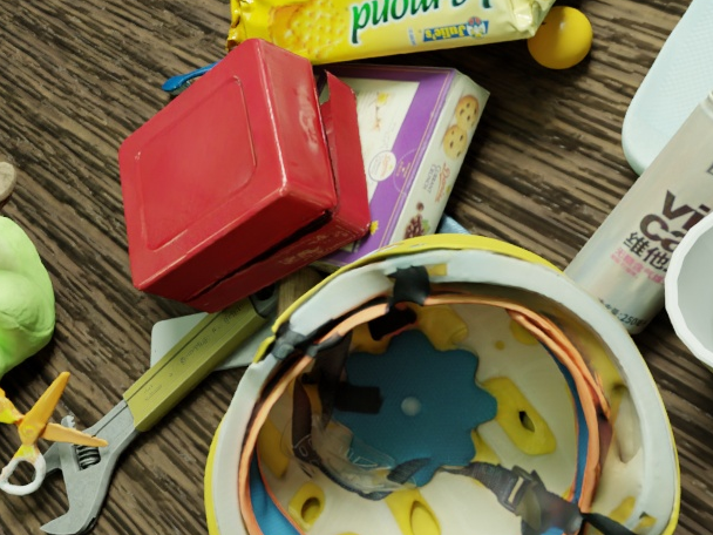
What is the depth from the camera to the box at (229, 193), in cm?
71.6
